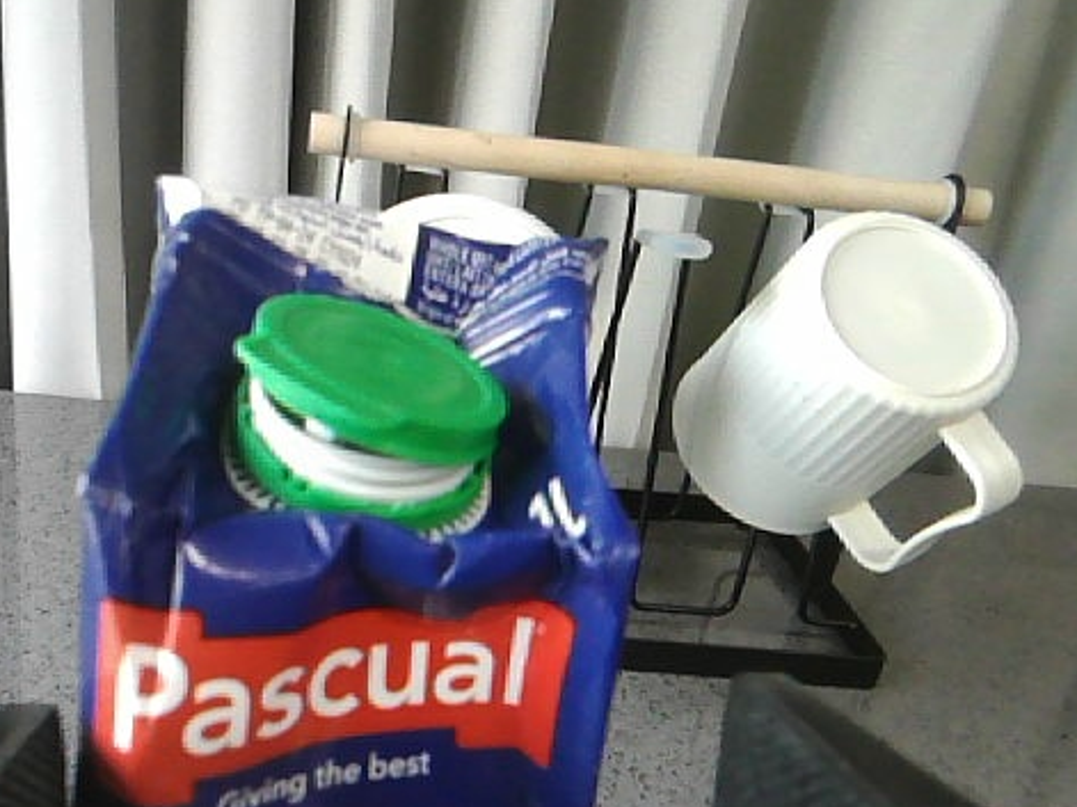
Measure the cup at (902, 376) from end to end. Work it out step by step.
Actual size ≈ 11.5 cm
Edge pixels: (765, 529), (994, 276)
Size in pixels = √((994 - 765)² + (529 - 276)²) = 341 px
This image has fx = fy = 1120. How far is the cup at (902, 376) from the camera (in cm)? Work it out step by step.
Distance from the camera = focal length · actual size / size in pixels = 1120 · 11.5 / 341 = 37.8 cm
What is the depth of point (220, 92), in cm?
51.4
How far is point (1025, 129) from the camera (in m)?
0.589
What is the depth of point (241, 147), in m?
0.524
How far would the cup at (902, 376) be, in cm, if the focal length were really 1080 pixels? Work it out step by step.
Distance from the camera = focal length · actual size / size in pixels = 1080 · 11.5 / 341 = 36.4 cm
